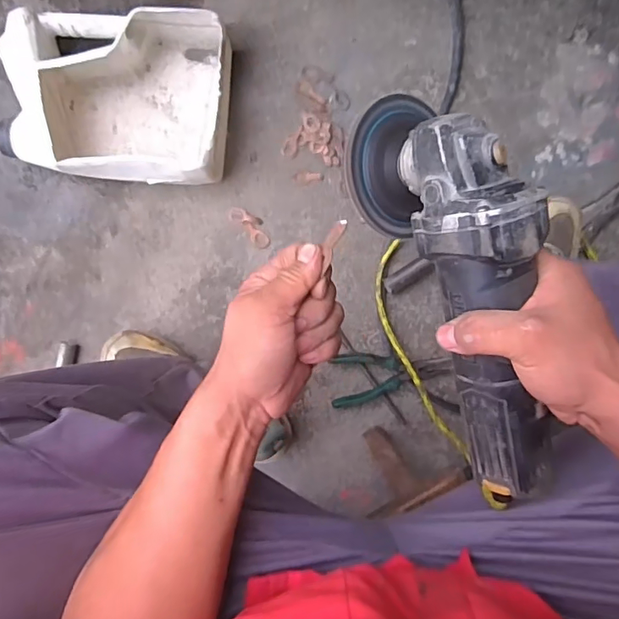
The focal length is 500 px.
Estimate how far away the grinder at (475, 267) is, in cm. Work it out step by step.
Edge pixels: (374, 103), (538, 480)
Real size ≈ 26.3 cm
Size in pixels = √((538 − 374)² + (480 − 103)²) = 411 px
Depth = focal length × real size ÷ size in pixels = 500 × 26.3 ÷ 411 = 32.0 cm
